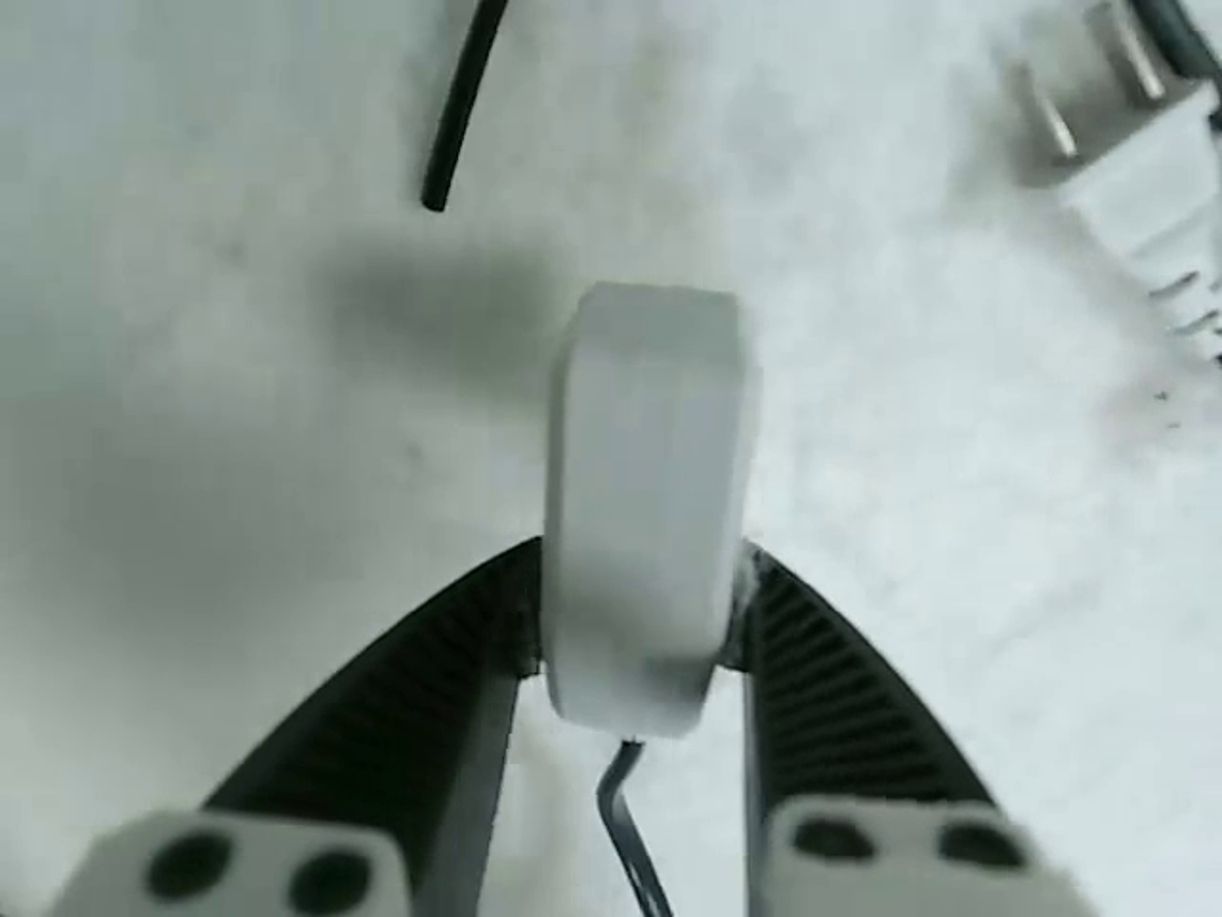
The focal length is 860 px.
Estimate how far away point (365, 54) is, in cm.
12.2
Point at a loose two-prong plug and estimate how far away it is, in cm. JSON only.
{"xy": [1127, 172], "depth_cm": 11.5}
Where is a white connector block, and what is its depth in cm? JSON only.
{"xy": [650, 480], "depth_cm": 10.0}
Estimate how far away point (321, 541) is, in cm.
15.0
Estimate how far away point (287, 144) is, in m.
0.13
